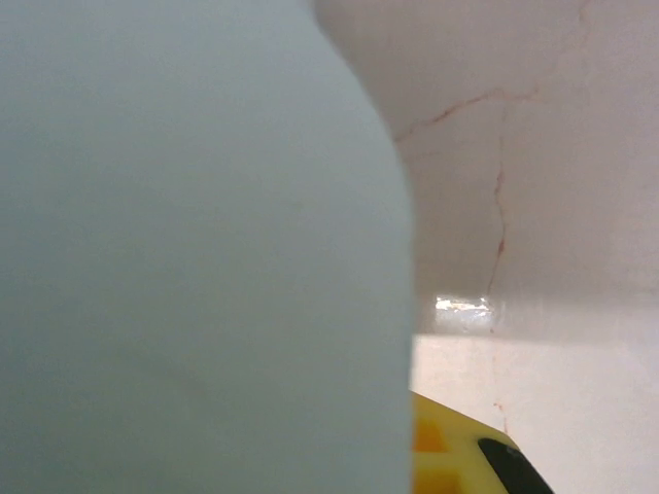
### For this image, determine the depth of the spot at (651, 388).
10.3cm

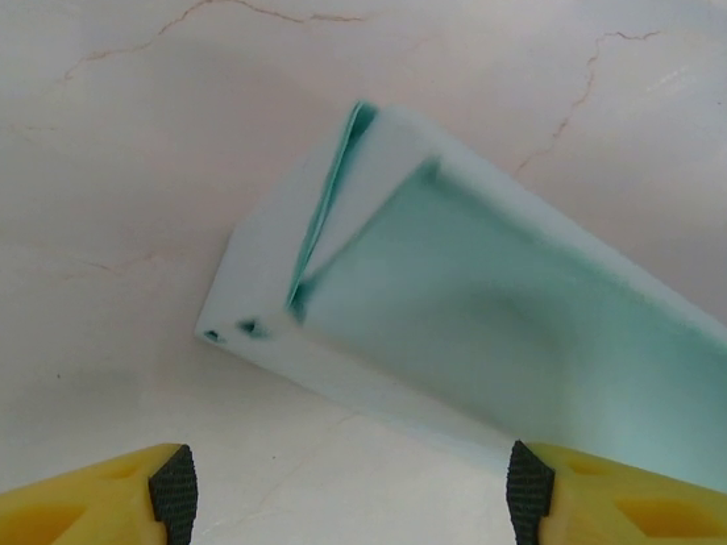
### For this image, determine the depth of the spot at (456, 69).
25.1cm

